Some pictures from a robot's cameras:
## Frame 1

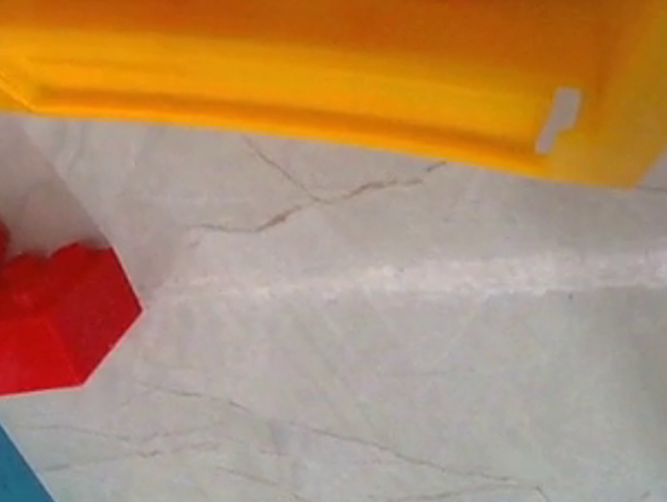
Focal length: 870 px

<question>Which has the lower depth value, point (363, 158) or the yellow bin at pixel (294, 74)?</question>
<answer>the yellow bin at pixel (294, 74)</answer>
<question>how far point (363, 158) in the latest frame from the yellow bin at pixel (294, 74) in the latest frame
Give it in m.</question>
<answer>around 0.053 m</answer>
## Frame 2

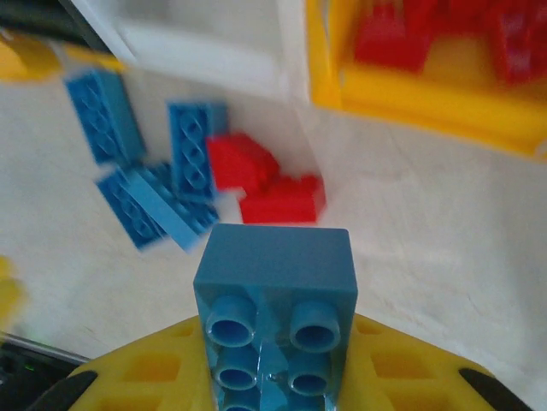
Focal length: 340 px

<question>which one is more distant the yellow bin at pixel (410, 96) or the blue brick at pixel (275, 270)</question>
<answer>the yellow bin</answer>
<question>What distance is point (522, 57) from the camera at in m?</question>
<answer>around 0.144 m</answer>
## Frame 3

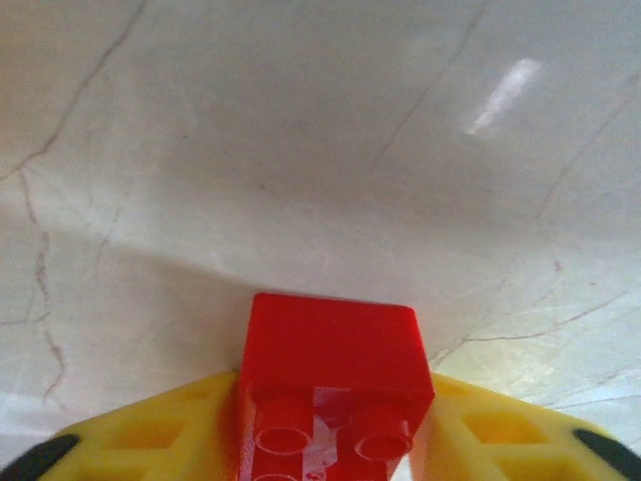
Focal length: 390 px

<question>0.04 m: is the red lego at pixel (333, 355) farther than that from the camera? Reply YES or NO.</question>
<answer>YES</answer>
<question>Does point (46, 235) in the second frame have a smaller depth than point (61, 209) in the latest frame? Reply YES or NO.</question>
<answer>NO</answer>
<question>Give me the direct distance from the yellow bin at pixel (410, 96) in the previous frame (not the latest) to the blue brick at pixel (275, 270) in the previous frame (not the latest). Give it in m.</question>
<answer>around 0.115 m</answer>
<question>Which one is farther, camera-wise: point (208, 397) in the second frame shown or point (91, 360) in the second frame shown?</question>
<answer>point (91, 360) in the second frame shown</answer>
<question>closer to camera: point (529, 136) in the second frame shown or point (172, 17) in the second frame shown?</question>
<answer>point (529, 136) in the second frame shown</answer>
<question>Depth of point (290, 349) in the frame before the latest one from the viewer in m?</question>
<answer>around 0.074 m</answer>
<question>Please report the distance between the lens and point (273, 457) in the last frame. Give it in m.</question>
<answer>around 0.074 m</answer>
